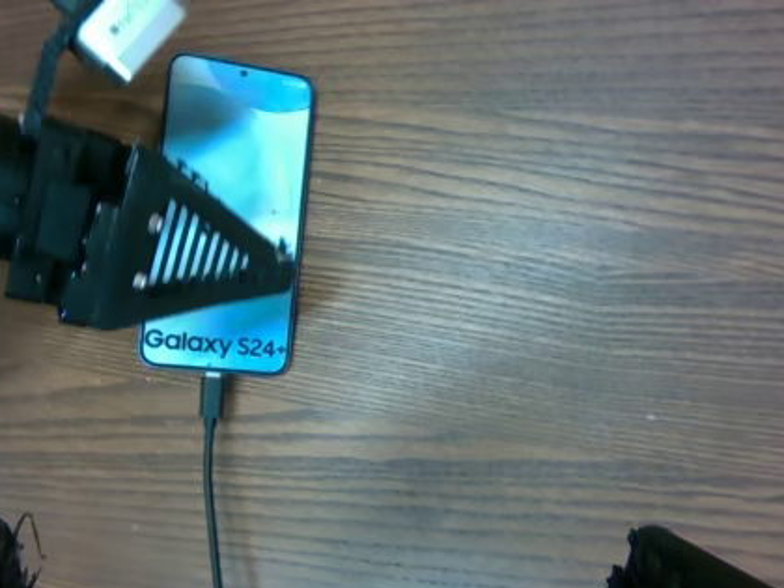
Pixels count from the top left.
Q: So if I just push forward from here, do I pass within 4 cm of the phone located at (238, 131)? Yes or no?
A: No
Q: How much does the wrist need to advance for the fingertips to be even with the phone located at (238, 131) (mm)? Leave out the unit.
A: 264
